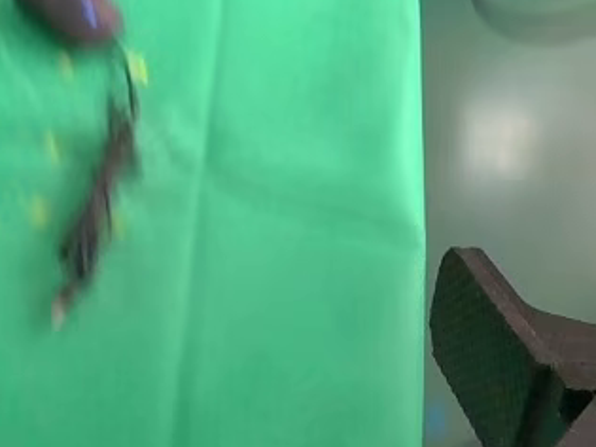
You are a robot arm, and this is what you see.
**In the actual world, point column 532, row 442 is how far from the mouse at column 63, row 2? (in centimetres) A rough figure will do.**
approx. 55 centimetres

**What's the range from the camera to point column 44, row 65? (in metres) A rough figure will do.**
approx. 0.61 metres

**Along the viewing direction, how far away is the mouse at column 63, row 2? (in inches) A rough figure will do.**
approx. 23 inches

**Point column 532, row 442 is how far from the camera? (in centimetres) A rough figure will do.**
approx. 13 centimetres

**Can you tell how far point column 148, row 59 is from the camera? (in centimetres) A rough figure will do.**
approx. 63 centimetres

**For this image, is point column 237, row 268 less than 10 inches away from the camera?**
no

